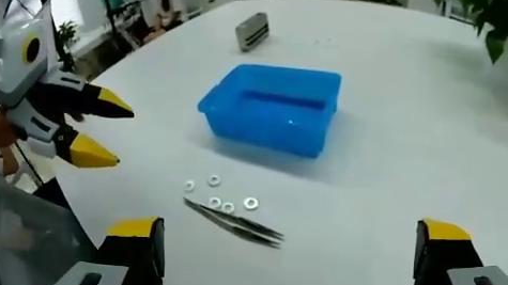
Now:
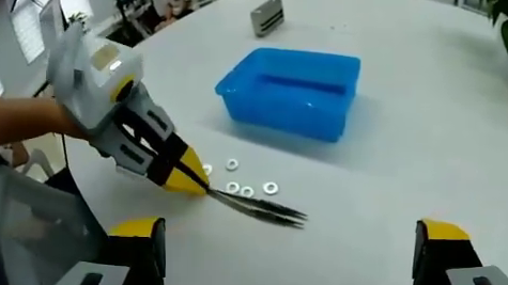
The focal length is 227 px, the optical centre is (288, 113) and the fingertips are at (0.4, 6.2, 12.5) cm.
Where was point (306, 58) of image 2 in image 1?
[287, 74]
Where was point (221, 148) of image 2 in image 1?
[204, 164]
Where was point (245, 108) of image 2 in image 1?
[227, 125]
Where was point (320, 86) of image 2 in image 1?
[301, 102]
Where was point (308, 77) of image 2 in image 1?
[290, 93]
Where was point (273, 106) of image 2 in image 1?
[253, 123]
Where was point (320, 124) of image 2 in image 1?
[300, 140]
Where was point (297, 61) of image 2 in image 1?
[279, 77]
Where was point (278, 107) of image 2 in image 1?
[258, 124]
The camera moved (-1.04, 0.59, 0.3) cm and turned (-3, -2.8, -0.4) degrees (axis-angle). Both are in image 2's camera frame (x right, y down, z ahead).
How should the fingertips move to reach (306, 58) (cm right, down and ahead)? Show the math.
Match in image 1: (287, 74)
Lens distortion: small
Without the rotation = (287, 74) rotated by (3, 2.8, 0.4) degrees = (298, 62)
Parallax in x = 298 - 306 = -8 px, too small to triangulate
Estimated depth ≈ 32.8 cm
Right of the camera ≈ 2.7 cm
Down from the camera ≈ -8.2 cm
Offset = (right, down, depth) - fingertips = (2.7, -8.2, 32.8) - (0.4, 6.2, 12.5) = (2.3, -14.4, 20.3) cm
Is that point where the fingertips would close? no
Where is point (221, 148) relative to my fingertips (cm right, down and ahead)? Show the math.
Match in image 1: (204, 164)
Lens distortion: small
Without the rotation = (204, 164) rotated by (3, 2.8, 0.4) degrees = (217, 150)
Parallax in x = 217 - 221 = -4 px, too small to triangulate
Estimated depth ≈ 27.3 cm
Right of the camera ≈ -8.3 cm
Down from the camera ≈ 4.5 cm
Offset = (right, down, depth) - fingertips = (-8.3, 4.5, 27.3) - (0.4, 6.2, 12.5) = (-8.7, -1.7, 14.8) cm
Is that point where the fingertips would close? no
